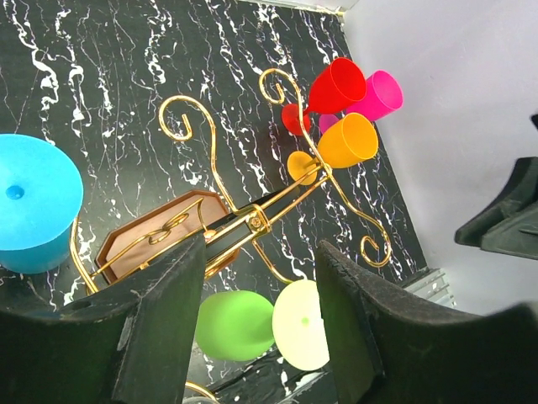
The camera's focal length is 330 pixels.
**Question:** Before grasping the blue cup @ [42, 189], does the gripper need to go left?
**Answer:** Yes.

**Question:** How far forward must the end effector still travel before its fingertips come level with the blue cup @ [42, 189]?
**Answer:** 6.1 centimetres.

